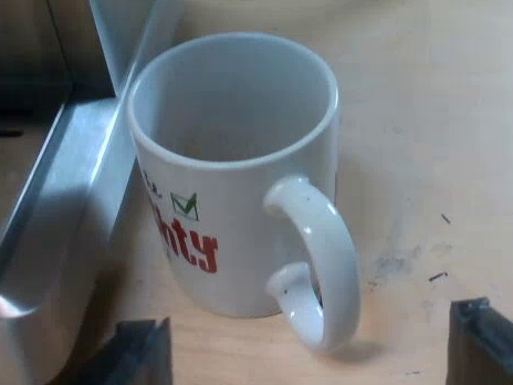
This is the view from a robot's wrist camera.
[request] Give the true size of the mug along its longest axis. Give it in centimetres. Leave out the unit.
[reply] 12
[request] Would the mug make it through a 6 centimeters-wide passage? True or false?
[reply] False
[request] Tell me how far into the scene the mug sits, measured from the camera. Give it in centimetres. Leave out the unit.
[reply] 24
